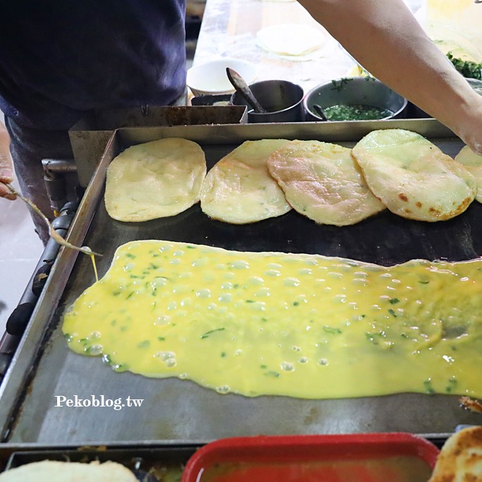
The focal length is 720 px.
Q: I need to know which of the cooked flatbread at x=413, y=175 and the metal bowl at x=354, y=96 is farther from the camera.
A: the metal bowl
